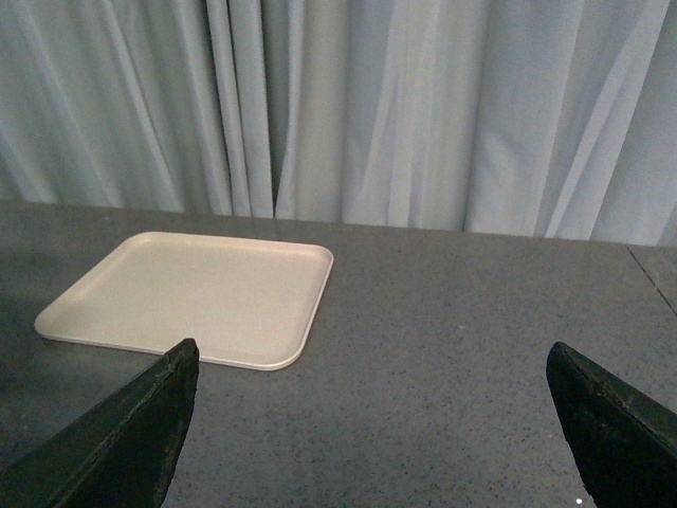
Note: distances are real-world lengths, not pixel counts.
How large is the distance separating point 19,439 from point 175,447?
374mm

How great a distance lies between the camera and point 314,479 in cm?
32.2

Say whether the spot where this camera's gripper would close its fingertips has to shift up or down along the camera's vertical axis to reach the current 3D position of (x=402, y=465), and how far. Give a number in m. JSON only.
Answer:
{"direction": "down", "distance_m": 0.140}

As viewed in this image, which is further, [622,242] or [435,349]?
[622,242]

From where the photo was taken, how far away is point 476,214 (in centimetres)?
62.0

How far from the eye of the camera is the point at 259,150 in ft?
2.065

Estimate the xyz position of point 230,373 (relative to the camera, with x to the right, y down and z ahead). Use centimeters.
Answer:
(-10.7, 11.2, 41.4)

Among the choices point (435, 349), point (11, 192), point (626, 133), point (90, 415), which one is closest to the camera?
point (90, 415)

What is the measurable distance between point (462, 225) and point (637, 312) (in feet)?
0.840

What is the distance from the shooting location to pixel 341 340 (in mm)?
451

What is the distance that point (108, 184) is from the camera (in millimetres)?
731

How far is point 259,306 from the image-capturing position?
1.654ft

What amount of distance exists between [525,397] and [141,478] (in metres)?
0.381

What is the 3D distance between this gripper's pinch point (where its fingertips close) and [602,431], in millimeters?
48

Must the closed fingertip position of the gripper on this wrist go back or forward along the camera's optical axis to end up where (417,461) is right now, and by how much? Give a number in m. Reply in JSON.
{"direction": "forward", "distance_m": 0.232}

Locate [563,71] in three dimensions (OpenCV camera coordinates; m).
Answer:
(0.253, -0.212, 0.470)

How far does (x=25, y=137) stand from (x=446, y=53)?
0.700m

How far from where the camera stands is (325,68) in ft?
1.810

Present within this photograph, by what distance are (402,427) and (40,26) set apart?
0.705 meters

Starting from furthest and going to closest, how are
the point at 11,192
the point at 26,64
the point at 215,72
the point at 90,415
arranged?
the point at 11,192
the point at 26,64
the point at 215,72
the point at 90,415

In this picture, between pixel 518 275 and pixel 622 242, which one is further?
pixel 622 242

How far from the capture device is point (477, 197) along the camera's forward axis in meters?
0.604

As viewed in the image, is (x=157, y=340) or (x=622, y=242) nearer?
(x=157, y=340)

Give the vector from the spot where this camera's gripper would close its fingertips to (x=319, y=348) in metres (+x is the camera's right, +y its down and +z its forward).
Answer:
(-0.028, 0.071, 0.340)

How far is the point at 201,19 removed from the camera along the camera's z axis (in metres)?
0.545

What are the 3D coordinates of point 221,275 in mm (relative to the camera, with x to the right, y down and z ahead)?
(-156, 22, 562)

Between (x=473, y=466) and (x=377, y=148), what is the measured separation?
40.2cm
